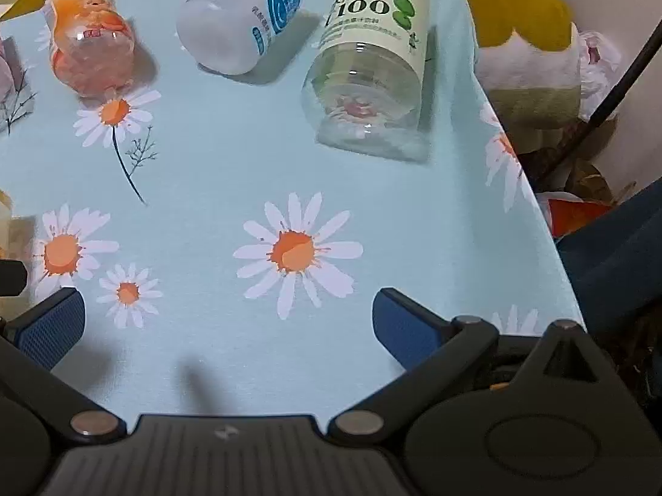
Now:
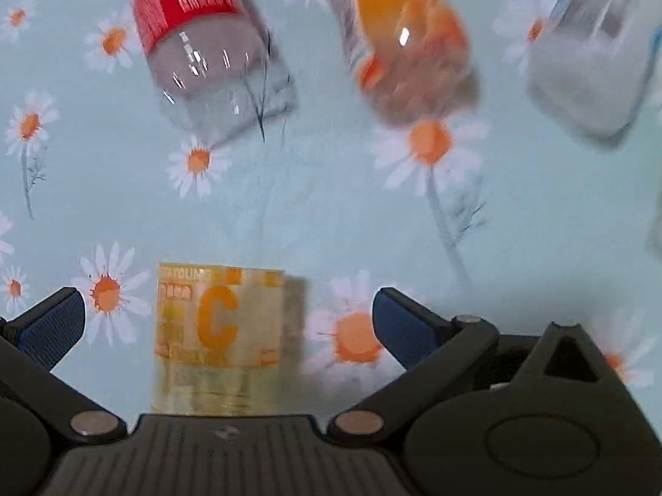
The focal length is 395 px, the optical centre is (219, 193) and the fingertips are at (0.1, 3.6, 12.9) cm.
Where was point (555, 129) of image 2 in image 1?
[215, 81]
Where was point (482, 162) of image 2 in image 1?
[152, 116]
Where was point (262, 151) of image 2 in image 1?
[7, 142]
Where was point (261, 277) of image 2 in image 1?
out of view
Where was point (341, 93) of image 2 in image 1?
[61, 97]
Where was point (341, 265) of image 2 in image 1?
[50, 204]
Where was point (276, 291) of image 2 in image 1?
[4, 207]
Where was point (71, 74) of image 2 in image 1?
out of view
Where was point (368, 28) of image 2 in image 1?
[55, 38]
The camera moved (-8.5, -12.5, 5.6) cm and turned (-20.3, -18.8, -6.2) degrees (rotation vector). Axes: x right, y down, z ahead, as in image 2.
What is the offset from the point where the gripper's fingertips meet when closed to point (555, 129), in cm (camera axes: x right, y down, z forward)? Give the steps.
Same point in image 1: (215, 81)
Lens distortion: significant, but it mostly cancels in the depth
Corrected for the turn = (215, 81) rotated by (20.3, 18.8, 6.2) degrees = (388, -102)
Shift in y = -102 - 129 = -231 px
Pixels from centre = -102 - 193 = -295 px
Depth = (focal length × move down - pixels from centre × move ahead) / shift = (395 × (-12.5) - (-295) × 5.6) / (-231) = (-4937.5 - (-1652)) / (-231) = -3285.5 / (-231) = 14.2 cm
Right of the camera ≈ 16.7 cm
Down from the camera ≈ -3.2 cm
Offset = (right, down, depth) - fingertips = (16.7, -3.2, 14.2) - (0.1, 3.6, 12.9) = (16.6, -6.8, 1.3) cm
Between the fingers? no
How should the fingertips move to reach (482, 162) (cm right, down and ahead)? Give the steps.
Same point in image 1: (152, 116)
Lens distortion: significant, but it mostly cancels in the depth
Corrected for the turn = (152, 116) rotated by (20.3, 18.8, 6.2) degrees = (302, -49)
Shift in y = -49 - 162 = -211 px
Pixels from centre = -49 - 193 = -242 px
Depth = (focal length × move down - pixels from centre × move ahead) / shift = (395 × (-12.5) - (-242) × 5.6) / (-211) = (-4937.5 - (-1355.2)) / (-211) = -3582.3 / (-211) = 17.0 cm
Right of the camera ≈ 13.5 cm
Down from the camera ≈ -1.6 cm
Offset = (right, down, depth) - fingertips = (13.5, -1.6, 17.0) - (0.1, 3.6, 12.9) = (13.4, -5.2, 4.1) cm
Between the fingers? no
